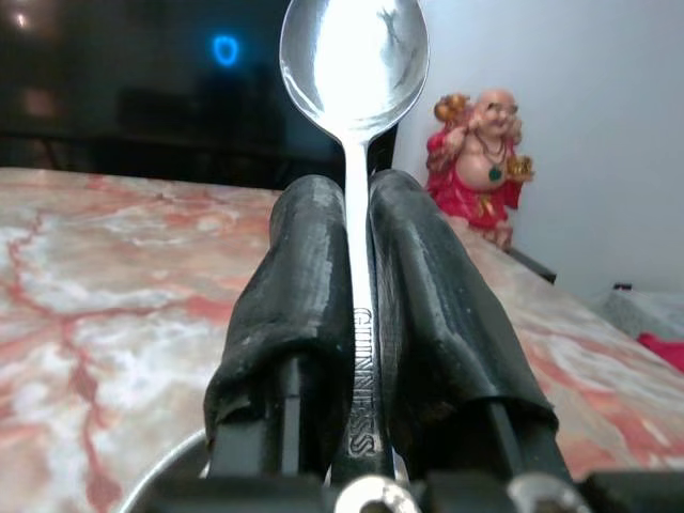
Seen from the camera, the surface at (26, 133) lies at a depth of 0.979 metres.
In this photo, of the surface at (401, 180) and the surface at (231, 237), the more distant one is the surface at (231, 237).
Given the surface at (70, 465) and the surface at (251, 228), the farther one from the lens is the surface at (251, 228).
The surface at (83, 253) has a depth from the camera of 0.495 metres.
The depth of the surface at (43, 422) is 0.264 metres.
